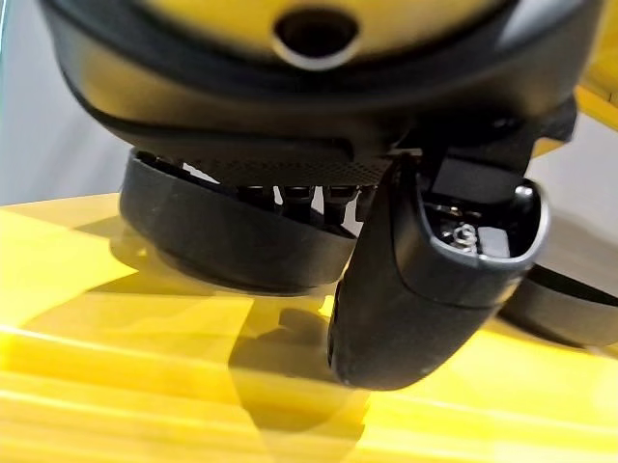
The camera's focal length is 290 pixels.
**Question:** Estimate the true distance between the spot at (x=388, y=68) and the spot at (x=243, y=441). Use centimeters. No need to be exact.
**Answer:** 9cm

**Question:** distance camera the spot at (x=164, y=405)
Use centimeters. No need to be exact.
**Answer:** 8cm

**Question:** quick check: the spot at (x=244, y=94) or the spot at (x=243, y=441) closer to cam?
**Answer:** The spot at (x=244, y=94)

**Question:** What's the camera's distance to the spot at (x=320, y=239)? Use centimeters. No need to be exact.
**Answer:** 13cm

**Question:** Which of these is closer to the viewer: the spot at (x=90, y=416) or the spot at (x=388, y=68)?
**Answer:** The spot at (x=388, y=68)

**Question:** Find the distance between the spot at (x=357, y=179) and the camera. Use centimeters. No need to be exact.
**Answer:** 8cm

**Question:** What distance is there between the spot at (x=164, y=405) and the spot at (x=357, y=179)? Use centimeters. No need to be exact.
**Answer:** 8cm

